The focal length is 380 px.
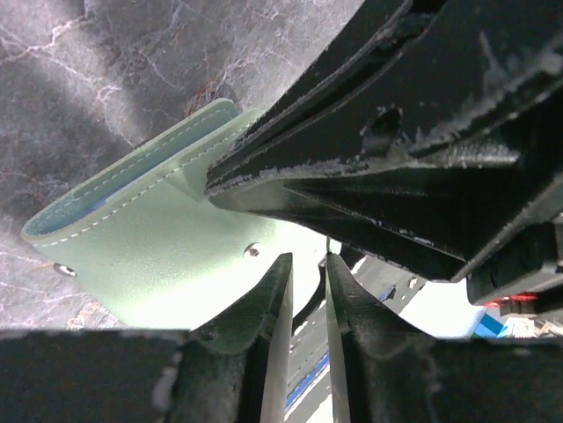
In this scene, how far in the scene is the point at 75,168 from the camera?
116mm

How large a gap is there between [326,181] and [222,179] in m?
0.033

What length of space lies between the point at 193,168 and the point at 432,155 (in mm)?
87

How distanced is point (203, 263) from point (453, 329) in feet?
1.466

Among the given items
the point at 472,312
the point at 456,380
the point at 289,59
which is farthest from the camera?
the point at 472,312

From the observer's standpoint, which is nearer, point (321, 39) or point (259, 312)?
point (259, 312)

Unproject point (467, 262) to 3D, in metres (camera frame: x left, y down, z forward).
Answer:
(-0.044, 0.012, 0.086)

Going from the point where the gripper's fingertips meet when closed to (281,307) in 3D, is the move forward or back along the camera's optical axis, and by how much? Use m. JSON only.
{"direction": "back", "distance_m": 0.056}

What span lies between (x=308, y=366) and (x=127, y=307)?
0.564 ft

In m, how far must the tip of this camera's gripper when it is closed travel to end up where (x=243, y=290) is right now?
0.033

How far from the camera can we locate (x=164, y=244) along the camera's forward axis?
0.422ft

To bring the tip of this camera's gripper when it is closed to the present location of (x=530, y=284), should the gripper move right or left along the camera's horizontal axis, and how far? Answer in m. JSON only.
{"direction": "right", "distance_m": 0.037}

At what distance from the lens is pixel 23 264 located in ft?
0.398

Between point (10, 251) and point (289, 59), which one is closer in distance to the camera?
point (10, 251)

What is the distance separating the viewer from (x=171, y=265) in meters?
0.134

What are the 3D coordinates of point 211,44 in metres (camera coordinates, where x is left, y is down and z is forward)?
(0.022, -0.052, 0.121)

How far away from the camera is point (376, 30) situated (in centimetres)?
6.9

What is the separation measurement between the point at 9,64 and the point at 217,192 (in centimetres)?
5.8

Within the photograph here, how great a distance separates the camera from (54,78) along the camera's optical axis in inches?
4.04

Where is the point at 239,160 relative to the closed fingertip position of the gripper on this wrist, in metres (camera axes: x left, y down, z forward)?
(0.022, -0.033, -0.043)

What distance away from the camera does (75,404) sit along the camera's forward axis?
3.2 cm

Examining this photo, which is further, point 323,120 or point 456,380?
point 323,120

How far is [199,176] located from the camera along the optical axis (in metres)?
0.126

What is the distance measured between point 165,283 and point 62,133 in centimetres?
5.7

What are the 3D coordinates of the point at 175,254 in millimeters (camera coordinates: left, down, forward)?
(36, 15, 133)

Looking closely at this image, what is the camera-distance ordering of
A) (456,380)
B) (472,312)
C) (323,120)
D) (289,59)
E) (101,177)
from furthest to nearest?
(472,312)
(289,59)
(101,177)
(323,120)
(456,380)

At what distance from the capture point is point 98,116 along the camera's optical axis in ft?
0.371
